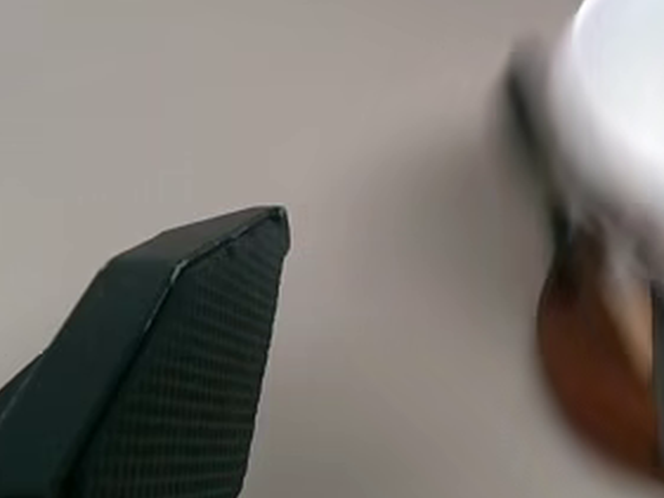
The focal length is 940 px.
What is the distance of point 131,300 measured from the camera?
0.076 meters

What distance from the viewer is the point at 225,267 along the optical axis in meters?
0.087

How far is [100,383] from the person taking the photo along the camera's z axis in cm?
6.8

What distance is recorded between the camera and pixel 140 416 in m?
0.071

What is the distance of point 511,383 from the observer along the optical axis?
286mm

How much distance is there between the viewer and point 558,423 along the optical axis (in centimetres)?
27.8
